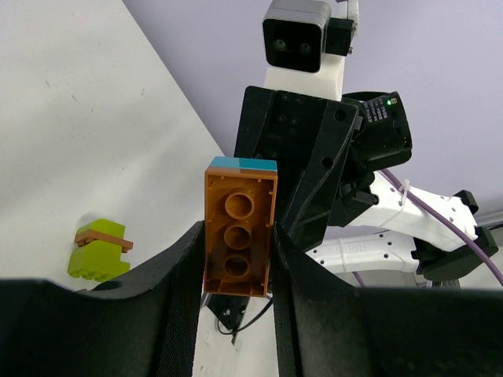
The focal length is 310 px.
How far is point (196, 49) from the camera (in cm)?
65.5
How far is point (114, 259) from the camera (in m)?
0.38
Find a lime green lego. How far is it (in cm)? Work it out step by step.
Position in the image: (97, 261)
Endpoints: (70, 256), (129, 265)
Span in the image = sqrt((129 - 70)**2 + (265 - 256)**2) = 60 px
True span ~ 6.9 cm
Depth = focal length * true span / span in the image = 310 * 6.9 / 60 = 35.6 cm
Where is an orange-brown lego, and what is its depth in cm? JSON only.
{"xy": [240, 195], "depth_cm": 13.7}
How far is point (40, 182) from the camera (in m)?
0.37
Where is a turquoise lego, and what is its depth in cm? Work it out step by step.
Position in the image: (233, 162)
Endpoints: (212, 161), (276, 165)
Span in the image = sqrt((276 - 212)**2 + (165 - 161)**2) = 64 px
True span ~ 3.0 cm
Depth = focal length * true span / span in the image = 310 * 3.0 / 64 = 14.5 cm
